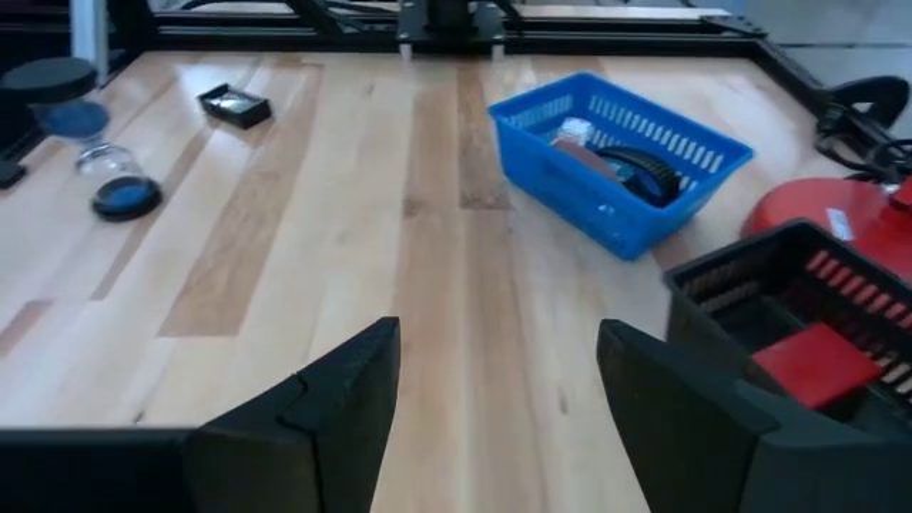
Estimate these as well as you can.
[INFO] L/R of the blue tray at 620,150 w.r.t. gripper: Right
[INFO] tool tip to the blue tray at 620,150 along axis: 0.268 m
